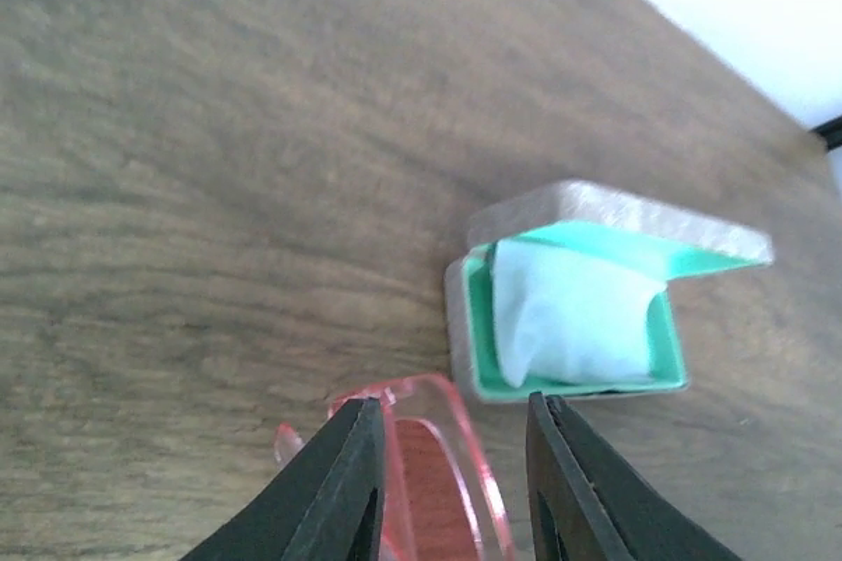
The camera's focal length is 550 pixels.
the pale blue cloth at (569, 309) offset from the fingertips along pointing direction:
17 cm
TCP lateral offset to the pale blue cloth at (569, 309):
Right by 6 cm
